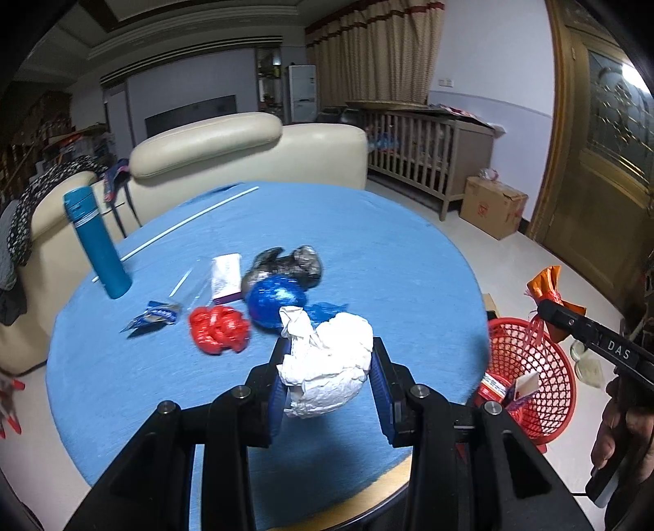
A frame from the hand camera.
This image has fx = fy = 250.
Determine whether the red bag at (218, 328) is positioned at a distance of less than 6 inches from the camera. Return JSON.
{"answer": false}
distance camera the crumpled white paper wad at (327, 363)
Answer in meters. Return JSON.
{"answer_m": 0.095}
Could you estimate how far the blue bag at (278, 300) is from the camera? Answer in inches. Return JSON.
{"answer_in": 10.8}
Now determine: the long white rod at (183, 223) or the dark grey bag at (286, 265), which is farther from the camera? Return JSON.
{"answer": "long white rod"}
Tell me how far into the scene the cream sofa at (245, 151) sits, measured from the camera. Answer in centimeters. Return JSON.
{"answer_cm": 71.8}
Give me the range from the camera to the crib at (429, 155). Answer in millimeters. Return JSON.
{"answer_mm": 1756}
